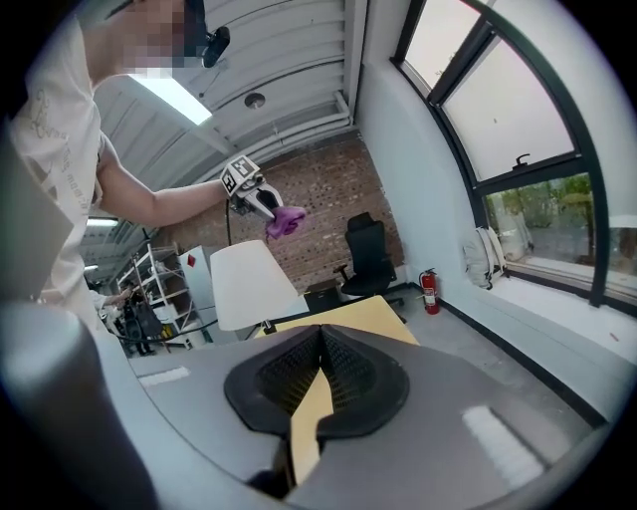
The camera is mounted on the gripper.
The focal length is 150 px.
<question>Estimate the true distance between point [457, 304] and point [315, 194]. Reply in plain English.</question>
<answer>About 2.11 m apart.</answer>
<question>Is the separation between point [262, 120] and the camera under 0.86 m? Answer yes or no.</question>
<answer>no</answer>
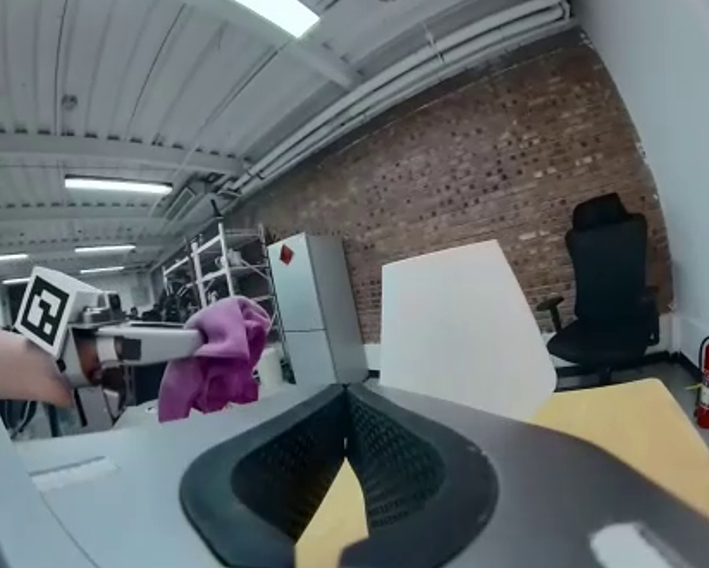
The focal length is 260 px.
<question>Estimate the true distance between point [391, 241] and point [283, 238]. Reply in plain English.</question>
<answer>About 1.51 m apart.</answer>
<question>Is the separation between point [456, 145] and the camera under 0.8 m? Answer yes or no.</question>
<answer>no</answer>
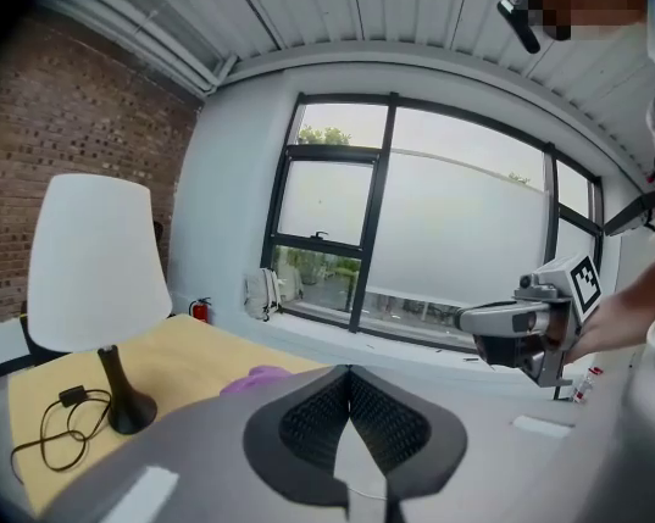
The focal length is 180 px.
<question>Estimate the true distance between point [222, 330] and point [350, 160]. Reply in plain English.</question>
<answer>About 1.55 m apart.</answer>
<question>Is the separation between point [350, 160] and the camera under 1.9 m? Answer yes or no.</question>
<answer>yes</answer>
